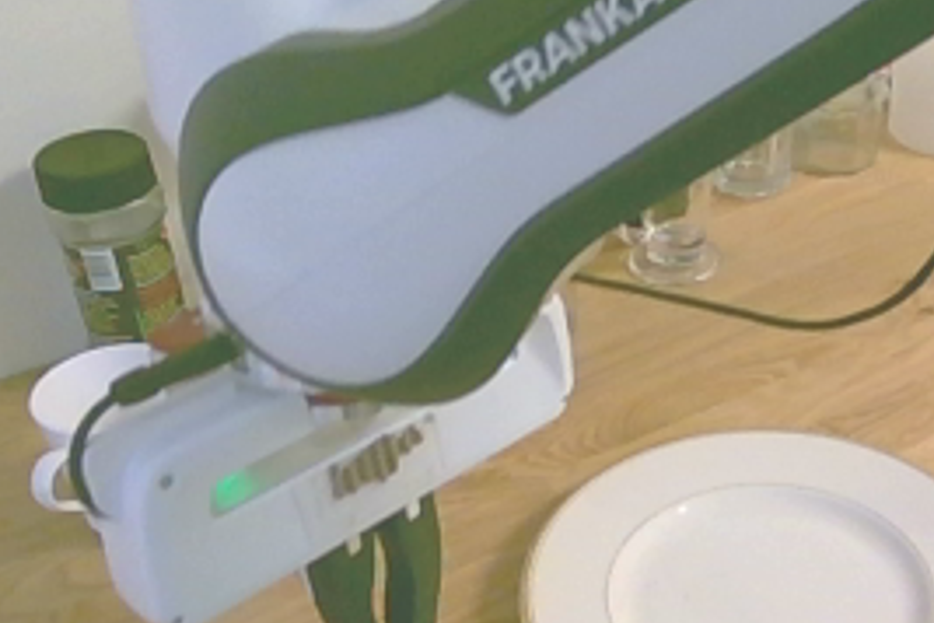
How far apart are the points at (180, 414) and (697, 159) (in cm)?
24.6
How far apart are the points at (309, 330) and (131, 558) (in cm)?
17.3
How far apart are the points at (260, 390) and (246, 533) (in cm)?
5.4
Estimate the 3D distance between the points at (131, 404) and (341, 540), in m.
0.110
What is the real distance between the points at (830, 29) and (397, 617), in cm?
37.4
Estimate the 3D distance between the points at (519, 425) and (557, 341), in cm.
3.9
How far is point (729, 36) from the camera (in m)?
0.284
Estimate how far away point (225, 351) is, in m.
0.470
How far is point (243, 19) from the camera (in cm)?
40.1
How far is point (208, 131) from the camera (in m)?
0.333
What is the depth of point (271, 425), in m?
0.478
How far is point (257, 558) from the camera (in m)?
0.496
